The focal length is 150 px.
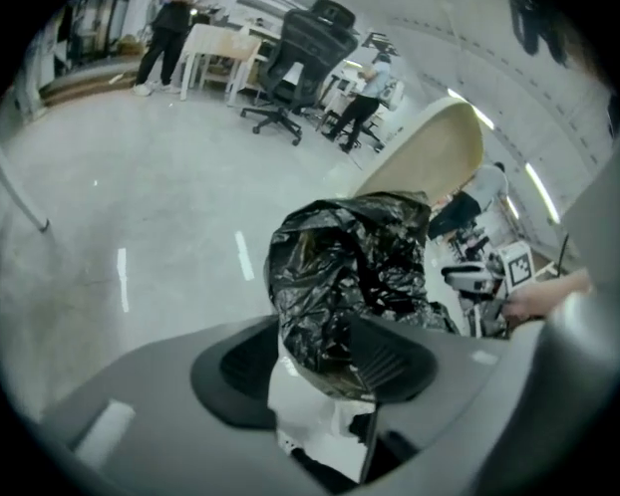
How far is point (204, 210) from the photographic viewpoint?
529mm

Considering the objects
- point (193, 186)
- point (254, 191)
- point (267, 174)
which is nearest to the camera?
point (193, 186)

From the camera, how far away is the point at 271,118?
3.412 feet

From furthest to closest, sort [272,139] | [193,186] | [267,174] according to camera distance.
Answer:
1. [272,139]
2. [267,174]
3. [193,186]

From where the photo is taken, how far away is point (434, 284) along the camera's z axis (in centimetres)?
143.4

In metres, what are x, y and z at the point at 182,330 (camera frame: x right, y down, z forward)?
(-0.361, 0.237, 0.322)

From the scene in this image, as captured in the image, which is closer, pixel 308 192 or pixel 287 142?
pixel 308 192

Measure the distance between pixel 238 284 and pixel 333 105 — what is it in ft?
7.779

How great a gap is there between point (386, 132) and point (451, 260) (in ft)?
15.253

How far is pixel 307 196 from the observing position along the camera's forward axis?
925mm

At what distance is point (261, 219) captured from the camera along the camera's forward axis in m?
0.655

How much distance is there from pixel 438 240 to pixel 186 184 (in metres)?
3.678

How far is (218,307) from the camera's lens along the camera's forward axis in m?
0.409

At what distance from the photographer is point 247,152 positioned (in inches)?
33.16

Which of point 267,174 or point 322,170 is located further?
point 322,170

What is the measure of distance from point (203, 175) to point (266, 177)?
0.346m

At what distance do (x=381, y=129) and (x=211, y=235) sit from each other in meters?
6.378

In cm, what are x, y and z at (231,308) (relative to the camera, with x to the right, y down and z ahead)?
(-24.8, 19.3, 42.9)

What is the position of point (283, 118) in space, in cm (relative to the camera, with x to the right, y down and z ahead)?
(-25.2, -122.9, 113.5)

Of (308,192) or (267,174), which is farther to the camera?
(308,192)

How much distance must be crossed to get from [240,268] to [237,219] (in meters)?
0.218

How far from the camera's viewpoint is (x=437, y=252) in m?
2.126

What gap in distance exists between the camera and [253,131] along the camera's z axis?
1.003 meters
